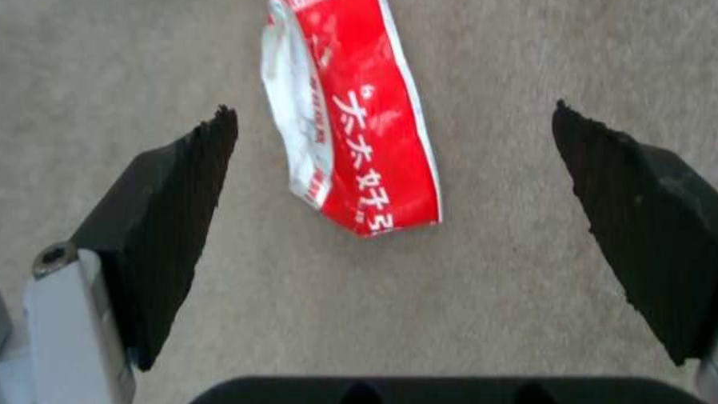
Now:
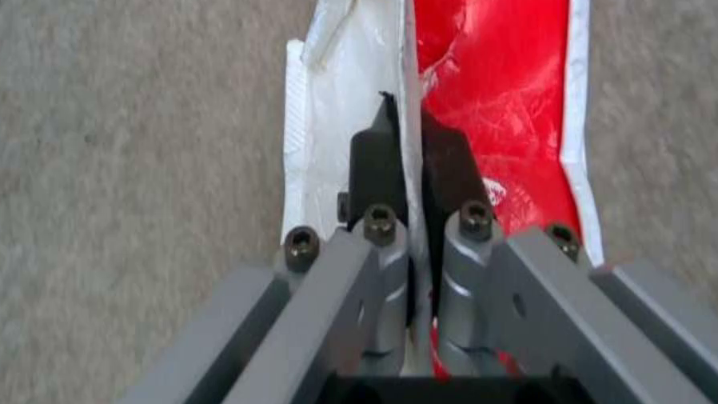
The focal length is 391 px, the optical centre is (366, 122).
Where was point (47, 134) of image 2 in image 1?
[158, 136]
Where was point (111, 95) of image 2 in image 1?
[187, 115]
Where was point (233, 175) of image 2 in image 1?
[246, 147]
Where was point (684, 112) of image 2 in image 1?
[459, 99]
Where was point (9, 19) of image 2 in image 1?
[135, 83]
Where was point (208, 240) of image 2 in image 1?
[236, 177]
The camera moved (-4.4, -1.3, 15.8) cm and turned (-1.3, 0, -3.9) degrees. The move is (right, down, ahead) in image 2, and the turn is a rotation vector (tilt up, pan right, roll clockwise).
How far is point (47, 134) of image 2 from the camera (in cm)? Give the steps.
Match in image 1: (158, 136)
Lens distortion: small
With the camera's turn undone = (158, 136) rotated by (1.3, 0, 3.9) degrees = (158, 113)
Parallax in x = 158 - 47 = 111 px
Pixels from centre = 158 - 366 = -208 px
Depth = (focal length · move right - pixels from centre · move ahead) / parallax = (391 · (-4.4) - (-208) · 15.8) / 111 = (-1720.4 - (-3286.4)) / 111 = 1566 / 111 = 14.1 cm
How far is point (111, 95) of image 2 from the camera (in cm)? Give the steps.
Match in image 1: (187, 115)
Lens distortion: small
With the camera's turn undone = (187, 115) rotated by (1.3, 0, 3.9) degrees = (188, 94)
Parallax in x = 188 - 111 = 77 px
Pixels from centre = 188 - 366 = -178 px
Depth = (focal length · move right - pixels from centre · move ahead) / parallax = (391 · (-4.4) - (-178) · 15.8) / 77 = (-1720.4 - (-2812.4)) / 77 = 1092 / 77 = 14.2 cm
